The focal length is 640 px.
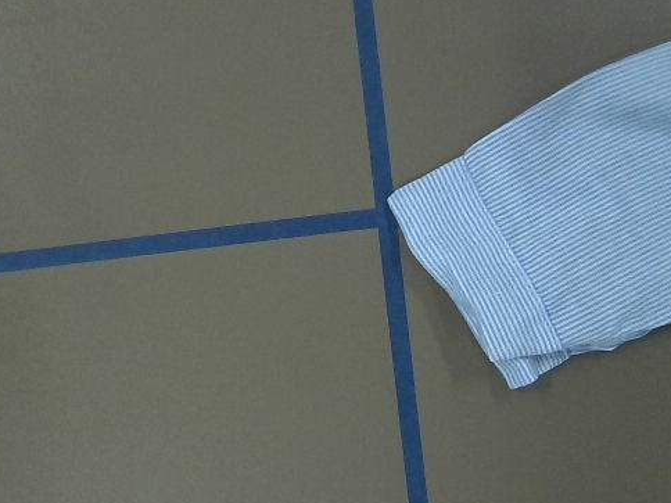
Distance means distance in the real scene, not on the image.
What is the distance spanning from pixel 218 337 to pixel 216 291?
0.024m

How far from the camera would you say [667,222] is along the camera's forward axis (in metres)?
0.320

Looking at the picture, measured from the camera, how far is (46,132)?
33.5 cm

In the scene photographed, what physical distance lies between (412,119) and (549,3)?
0.089 meters

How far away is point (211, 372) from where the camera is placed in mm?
332

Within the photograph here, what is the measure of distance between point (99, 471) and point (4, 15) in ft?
0.795

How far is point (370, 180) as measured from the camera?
1.077ft

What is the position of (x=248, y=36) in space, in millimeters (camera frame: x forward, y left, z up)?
(331, 44, 110)

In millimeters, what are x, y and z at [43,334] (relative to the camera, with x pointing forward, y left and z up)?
(336, 152, -43)

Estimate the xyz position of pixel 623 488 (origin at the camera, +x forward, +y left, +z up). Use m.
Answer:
(0.323, -0.145, -0.120)

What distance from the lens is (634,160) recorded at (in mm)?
320

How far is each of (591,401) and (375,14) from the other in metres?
0.224

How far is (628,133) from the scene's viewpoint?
0.320 m

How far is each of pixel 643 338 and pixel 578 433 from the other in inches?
2.27

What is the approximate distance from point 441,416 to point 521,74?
0.583 ft

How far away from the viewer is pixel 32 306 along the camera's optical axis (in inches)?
13.22

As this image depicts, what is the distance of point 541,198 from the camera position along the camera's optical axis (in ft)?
1.055

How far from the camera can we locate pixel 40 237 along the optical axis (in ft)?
1.102
